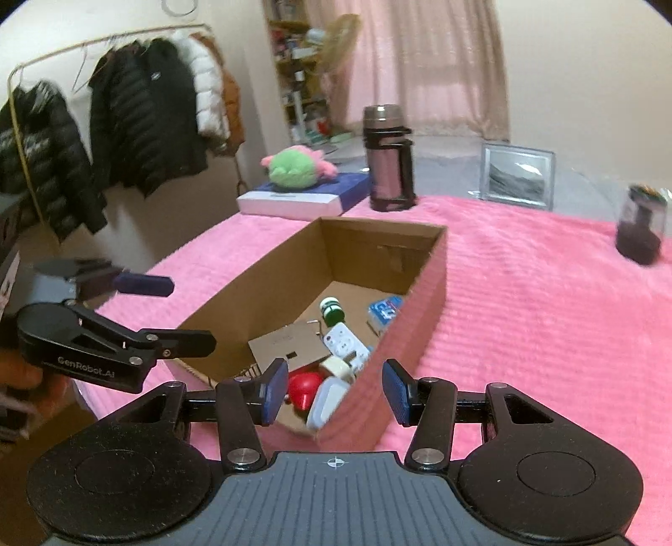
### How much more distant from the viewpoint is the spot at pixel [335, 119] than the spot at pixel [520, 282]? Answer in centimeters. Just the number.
178.5

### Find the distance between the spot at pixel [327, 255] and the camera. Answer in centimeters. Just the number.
54.7

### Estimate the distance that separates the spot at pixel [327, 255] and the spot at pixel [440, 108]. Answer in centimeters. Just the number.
189.0

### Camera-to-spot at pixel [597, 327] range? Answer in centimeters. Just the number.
34.3

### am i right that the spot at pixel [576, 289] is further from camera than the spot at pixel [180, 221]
No.

